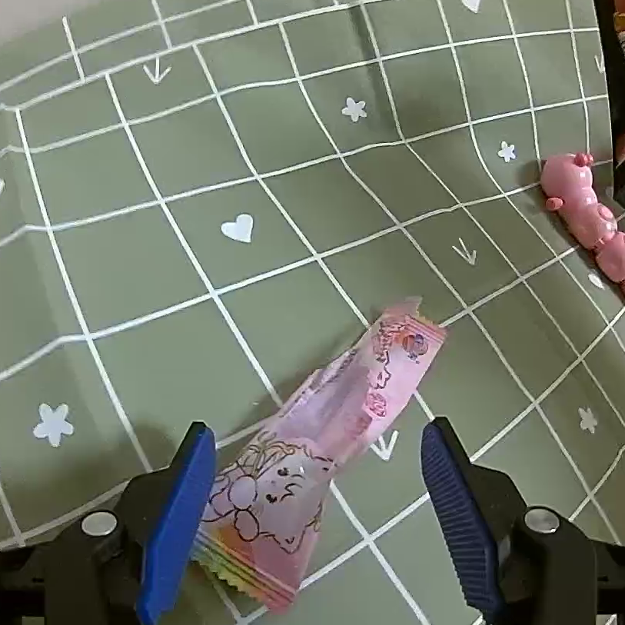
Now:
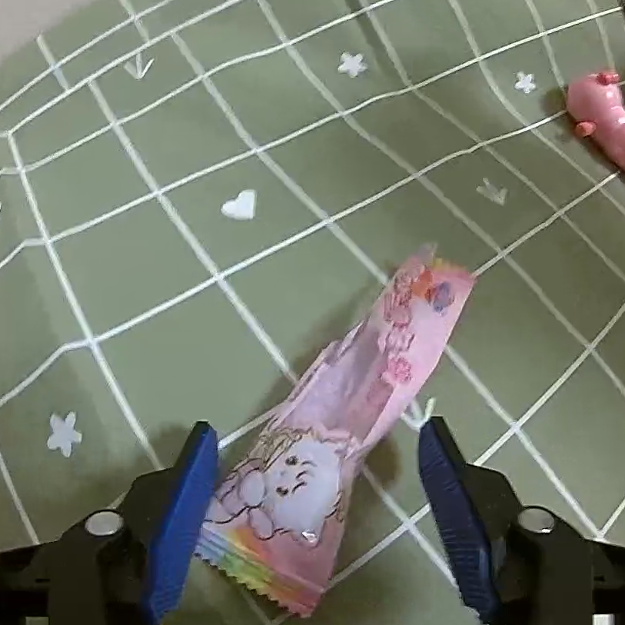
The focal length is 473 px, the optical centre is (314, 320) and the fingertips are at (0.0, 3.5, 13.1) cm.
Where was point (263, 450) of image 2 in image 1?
[254, 459]
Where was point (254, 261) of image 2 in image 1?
[248, 284]
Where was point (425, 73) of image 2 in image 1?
[419, 129]
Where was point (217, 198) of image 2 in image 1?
[217, 217]
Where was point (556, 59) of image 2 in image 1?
[539, 135]
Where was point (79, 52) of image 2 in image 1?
[101, 43]
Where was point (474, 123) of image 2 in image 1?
[456, 184]
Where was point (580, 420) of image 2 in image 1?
[521, 466]
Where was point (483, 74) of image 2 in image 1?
[471, 138]
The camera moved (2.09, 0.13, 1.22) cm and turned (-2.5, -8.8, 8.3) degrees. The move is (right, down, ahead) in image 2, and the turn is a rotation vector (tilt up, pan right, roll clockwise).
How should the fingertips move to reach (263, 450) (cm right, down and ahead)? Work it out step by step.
In image 1: (254, 459)
Lens distortion: small
With the camera's turn undone = (254, 459) rotated by (2.5, 8.8, -8.3) degrees = (346, 438)
Parallax in x = 346 − 263 = 83 px
Pixels from centre = 346 − 314 = 32 px
Depth = (focal length × move right − pixels from centre × move ahead) ÷ parallax = (473 × 2.09 − 32 × 1.22) ÷ 83 = (988.57 − 39.04) ÷ 83 = 949.53 ÷ 83 = 11.4 cm
Right of the camera = (x − centre x) × depth ÷ focal length = (263 − 314) × 11.4 ÷ 473 = -1.2 cm
Down from the camera = (y − centre y) × depth ÷ focal length = (450 − 320) × 11.4 ÷ 473 = 3.1 cm
Offset = (right, down, depth) − fingertips = (-1.2, 3.1, 11.4) − (0.0, 3.5, 13.1) = (-1.2, -0.4, -1.7) cm
Would the fingertips close on that exact spot? yes
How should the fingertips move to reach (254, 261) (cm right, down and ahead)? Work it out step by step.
In image 1: (248, 284)
Lens distortion: small
With the camera's turn undone = (248, 284) rotated by (2.5, 8.8, -8.3) degrees = (315, 268)
Parallax in x = 315 − 254 = 61 px
Pixels from centre = 315 − 314 = 1 px
Depth = (focal length × move right − pixels from centre × move ahead) ÷ parallax = (473 × 2.09 − 1 × 1.22) ÷ 61 = (988.57 − 1.22) ÷ 61 = 987.35 ÷ 61 = 16.2 cm
Right of the camera = (x − centre x) × depth ÷ focal length = (254 − 314) × 16.2 ÷ 473 = -2.1 cm
Down from the camera = (y − centre y) × depth ÷ focal length = (261 − 320) × 16.2 ÷ 473 = -2.0 cm
Offset = (right, down, depth) − fingertips = (-2.1, -2.0, 16.2) − (0.0, 3.5, 13.1) = (-2.1, -5.5, 3.1) cm
Would the fingertips close on that exact spot? no
